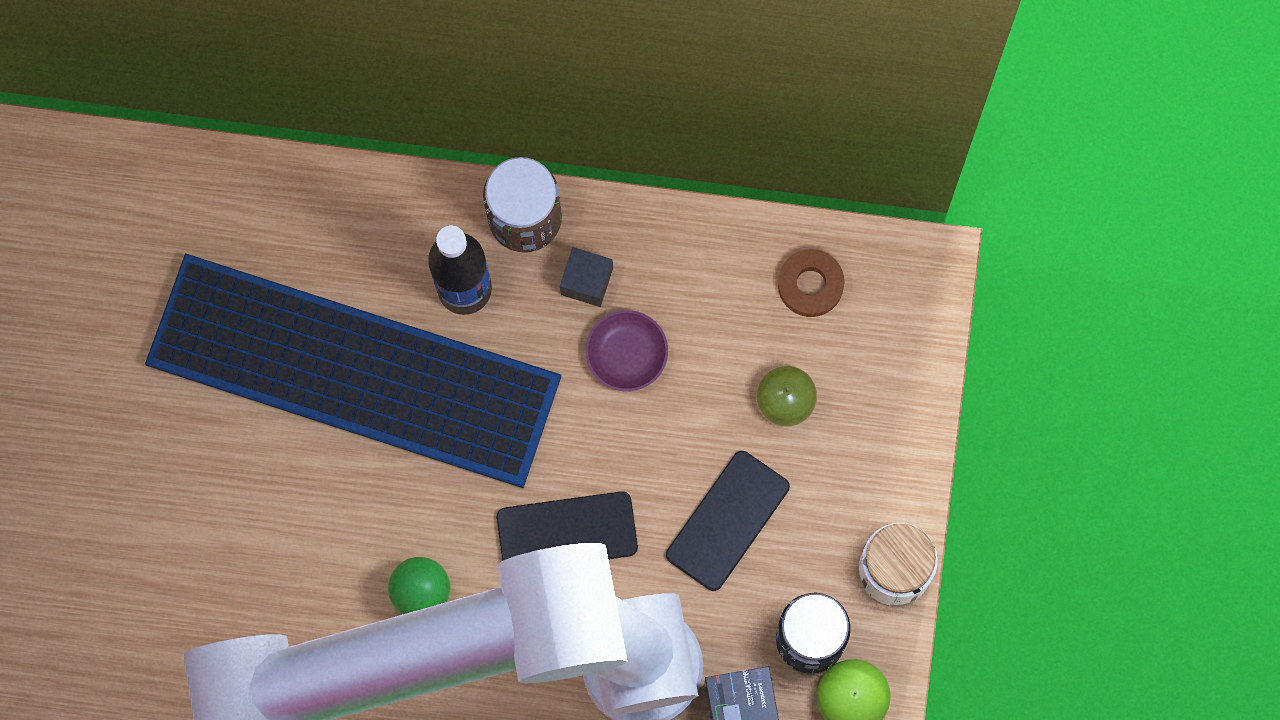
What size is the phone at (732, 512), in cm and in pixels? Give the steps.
True size: about 14.6 cm
Edge pixels: (688, 575), (766, 465)
Size in pixels = sqrt((766 - 688)^2 + (575 - 465)^2) = 135 px
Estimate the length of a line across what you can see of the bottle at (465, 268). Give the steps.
True size: about 5.7 cm
Edge pixels: (433, 278), (485, 262)
Size in pixels = sqrt((485 - 433)^2 + (278 - 262)^2) = 54 px
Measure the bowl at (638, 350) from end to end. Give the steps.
True size: about 8.8 cm
Edge pixels: (586, 350), (667, 350)
Size in pixels = 667 - 586 = 81 px
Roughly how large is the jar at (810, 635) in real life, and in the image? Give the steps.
True size: about 8.6 cm
Edge pixels: (794, 668), (830, 597)
Size in pixels = sqrt((830 - 794)^2 + (668 - 597)^2) = 80 px
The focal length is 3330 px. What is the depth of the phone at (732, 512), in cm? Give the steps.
Distance = focal length * true size / size in pixels = 3330 * 14.6 / 135 = 360.1 cm
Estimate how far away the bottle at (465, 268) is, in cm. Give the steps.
Distance = focal length * true size / size in pixels = 3330 * 5.7 / 54 = 351.5 cm
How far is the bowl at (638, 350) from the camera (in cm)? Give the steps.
Distance = focal length * true size / size in pixels = 3330 * 8.8 / 81 = 361.8 cm
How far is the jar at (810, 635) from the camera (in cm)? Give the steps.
Distance = focal length * true size / size in pixels = 3330 * 8.6 / 80 = 358.0 cm
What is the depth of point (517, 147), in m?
4.594
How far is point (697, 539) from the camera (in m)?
3.580
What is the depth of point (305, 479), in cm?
360.5
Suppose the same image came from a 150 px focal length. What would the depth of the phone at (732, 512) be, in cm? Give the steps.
Distance = focal length * true size / size in pixels = 150 * 14.6 / 135 = 16.2 cm
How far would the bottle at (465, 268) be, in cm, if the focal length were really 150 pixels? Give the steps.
Distance = focal length * true size / size in pixels = 150 * 5.7 / 54 = 15.8 cm
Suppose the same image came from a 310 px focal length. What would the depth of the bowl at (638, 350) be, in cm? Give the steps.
Distance = focal length * true size / size in pixels = 310 * 8.8 / 81 = 33.7 cm
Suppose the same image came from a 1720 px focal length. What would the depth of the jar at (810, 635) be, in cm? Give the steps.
Distance = focal length * true size / size in pixels = 1720 * 8.6 / 80 = 184.9 cm
